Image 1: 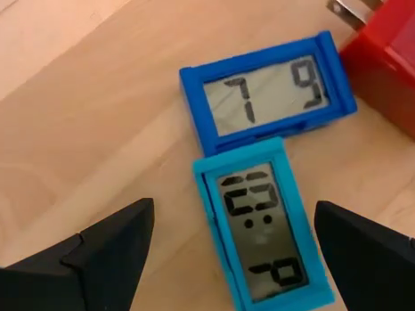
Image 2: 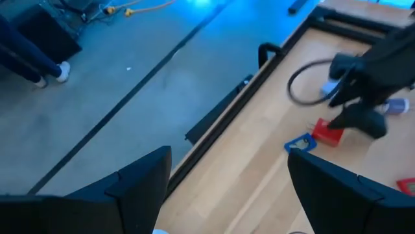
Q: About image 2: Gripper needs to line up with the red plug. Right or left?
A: Right
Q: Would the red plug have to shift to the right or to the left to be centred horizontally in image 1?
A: Left
